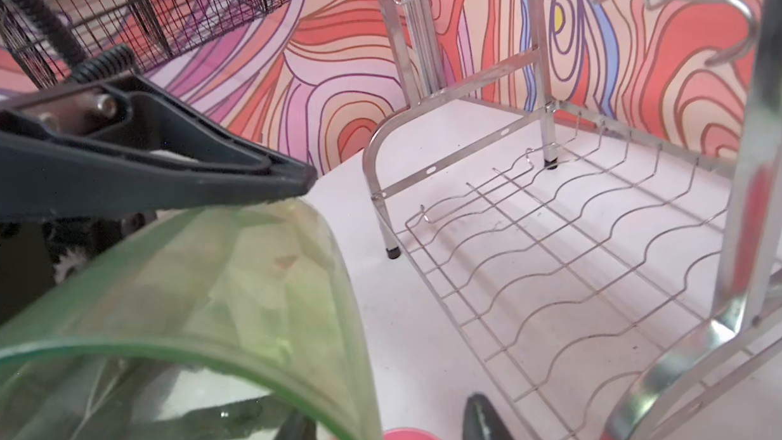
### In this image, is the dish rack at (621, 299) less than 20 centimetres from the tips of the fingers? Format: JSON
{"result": false}

